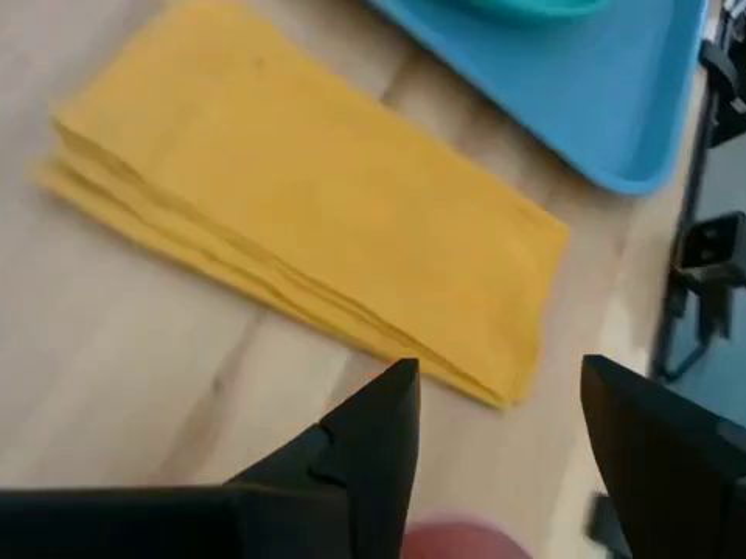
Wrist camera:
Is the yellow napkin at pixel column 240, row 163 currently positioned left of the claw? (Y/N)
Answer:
Y.
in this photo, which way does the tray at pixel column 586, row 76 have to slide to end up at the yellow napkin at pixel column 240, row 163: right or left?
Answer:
left
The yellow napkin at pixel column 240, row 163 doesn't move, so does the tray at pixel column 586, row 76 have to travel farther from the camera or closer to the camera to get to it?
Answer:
closer
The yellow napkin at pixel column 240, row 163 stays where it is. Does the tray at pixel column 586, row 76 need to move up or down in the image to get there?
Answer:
down
